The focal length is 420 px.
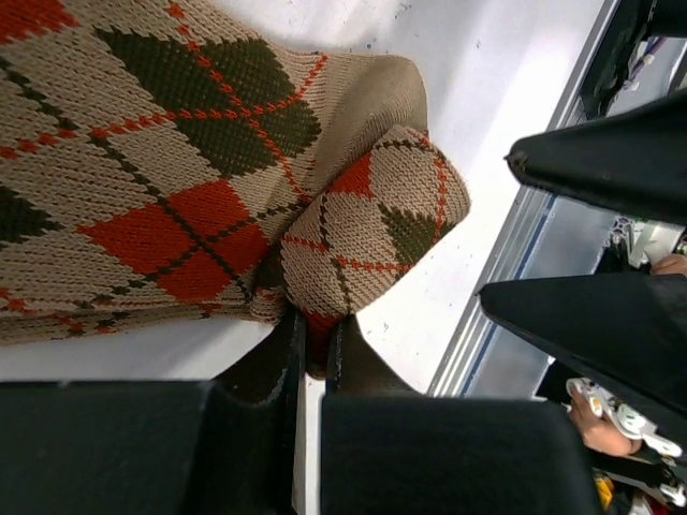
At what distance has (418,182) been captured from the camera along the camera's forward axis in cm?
11.6

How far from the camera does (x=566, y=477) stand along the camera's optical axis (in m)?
0.030

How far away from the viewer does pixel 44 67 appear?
0.074 meters

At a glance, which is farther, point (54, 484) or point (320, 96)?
point (320, 96)

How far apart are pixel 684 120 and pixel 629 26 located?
28.3cm

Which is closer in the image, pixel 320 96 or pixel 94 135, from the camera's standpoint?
pixel 94 135

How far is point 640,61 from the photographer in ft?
1.288

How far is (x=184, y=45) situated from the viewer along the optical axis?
0.089m

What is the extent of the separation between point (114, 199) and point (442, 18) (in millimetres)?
142

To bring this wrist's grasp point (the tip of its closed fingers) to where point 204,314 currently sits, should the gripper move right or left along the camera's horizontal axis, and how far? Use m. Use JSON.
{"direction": "left", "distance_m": 0.036}

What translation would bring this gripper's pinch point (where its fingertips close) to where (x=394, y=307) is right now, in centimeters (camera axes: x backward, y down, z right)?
(-8.1, 0.8, 3.5)

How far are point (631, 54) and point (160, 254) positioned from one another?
0.404 metres

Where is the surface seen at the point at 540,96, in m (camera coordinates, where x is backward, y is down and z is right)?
(-0.268, -0.106, 0.128)

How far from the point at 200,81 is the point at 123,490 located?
0.288ft

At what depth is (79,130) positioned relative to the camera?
0.265 feet

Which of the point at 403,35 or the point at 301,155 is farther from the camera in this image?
the point at 403,35

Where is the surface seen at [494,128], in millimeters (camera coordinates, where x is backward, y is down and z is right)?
(-236, -75, 86)

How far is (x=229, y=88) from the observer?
100 mm

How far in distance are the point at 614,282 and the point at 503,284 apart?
40mm

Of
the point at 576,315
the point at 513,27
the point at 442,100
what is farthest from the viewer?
the point at 513,27

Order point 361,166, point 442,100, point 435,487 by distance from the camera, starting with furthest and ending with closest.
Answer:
point 442,100 > point 361,166 > point 435,487

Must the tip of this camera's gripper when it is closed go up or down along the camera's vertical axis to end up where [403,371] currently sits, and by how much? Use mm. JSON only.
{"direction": "down", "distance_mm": 56}

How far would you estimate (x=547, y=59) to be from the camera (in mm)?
255

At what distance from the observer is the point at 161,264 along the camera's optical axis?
0.339 ft

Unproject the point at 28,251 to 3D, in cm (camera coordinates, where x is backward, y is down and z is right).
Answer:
(-8.1, -0.2, -6.2)

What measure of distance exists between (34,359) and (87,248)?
0.110 ft

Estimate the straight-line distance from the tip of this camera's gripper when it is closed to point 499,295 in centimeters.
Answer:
6.4
